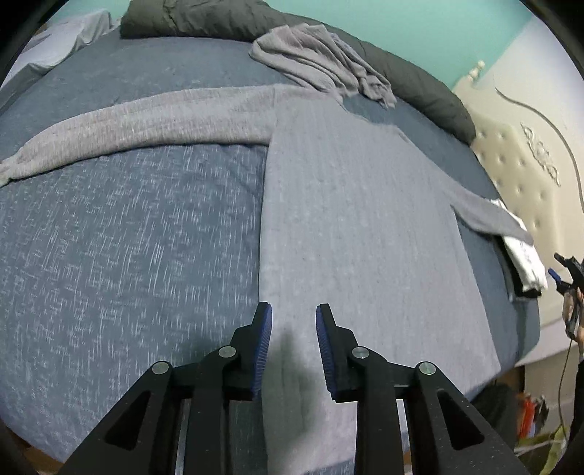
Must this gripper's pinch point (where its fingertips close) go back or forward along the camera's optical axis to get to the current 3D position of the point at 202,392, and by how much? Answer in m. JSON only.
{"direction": "back", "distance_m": 0.077}

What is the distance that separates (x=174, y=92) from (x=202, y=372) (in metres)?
0.393

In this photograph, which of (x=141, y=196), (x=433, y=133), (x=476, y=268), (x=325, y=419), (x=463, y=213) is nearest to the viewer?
(x=325, y=419)

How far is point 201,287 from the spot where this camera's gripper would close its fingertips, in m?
0.103

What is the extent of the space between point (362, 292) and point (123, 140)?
353 millimetres

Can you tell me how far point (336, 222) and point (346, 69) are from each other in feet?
2.037

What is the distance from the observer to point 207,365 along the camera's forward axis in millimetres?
65

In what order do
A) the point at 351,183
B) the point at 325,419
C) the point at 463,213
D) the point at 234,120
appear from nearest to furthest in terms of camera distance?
1. the point at 325,419
2. the point at 234,120
3. the point at 351,183
4. the point at 463,213

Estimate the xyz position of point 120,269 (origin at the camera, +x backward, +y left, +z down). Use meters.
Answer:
(-0.162, 0.159, 0.022)

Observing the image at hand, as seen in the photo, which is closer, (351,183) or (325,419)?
(325,419)

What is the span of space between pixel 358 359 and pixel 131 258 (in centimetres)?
20.4

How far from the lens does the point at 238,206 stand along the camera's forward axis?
9.65 inches

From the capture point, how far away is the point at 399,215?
0.352 m

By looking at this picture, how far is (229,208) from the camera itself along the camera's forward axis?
240 millimetres

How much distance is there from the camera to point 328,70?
0.479 metres

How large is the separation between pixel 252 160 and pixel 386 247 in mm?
223

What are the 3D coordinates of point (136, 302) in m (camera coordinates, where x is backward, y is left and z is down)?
(-0.158, 0.137, 0.049)

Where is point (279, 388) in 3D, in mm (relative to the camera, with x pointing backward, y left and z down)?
(-168, 11, 124)

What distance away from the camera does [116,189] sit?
0.611ft

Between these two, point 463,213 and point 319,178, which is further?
point 463,213

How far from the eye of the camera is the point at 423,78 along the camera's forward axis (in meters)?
0.687

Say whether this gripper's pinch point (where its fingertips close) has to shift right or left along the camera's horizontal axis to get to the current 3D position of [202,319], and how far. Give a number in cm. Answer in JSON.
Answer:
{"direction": "left", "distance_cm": 7.9}

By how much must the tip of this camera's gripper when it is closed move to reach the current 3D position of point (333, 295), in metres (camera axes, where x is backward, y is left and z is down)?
(-0.107, -0.045, 0.018)

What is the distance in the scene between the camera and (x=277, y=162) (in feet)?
0.862

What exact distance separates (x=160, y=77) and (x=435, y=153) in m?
0.849

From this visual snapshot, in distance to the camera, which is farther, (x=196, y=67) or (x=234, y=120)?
(x=196, y=67)

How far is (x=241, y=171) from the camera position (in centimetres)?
26.6
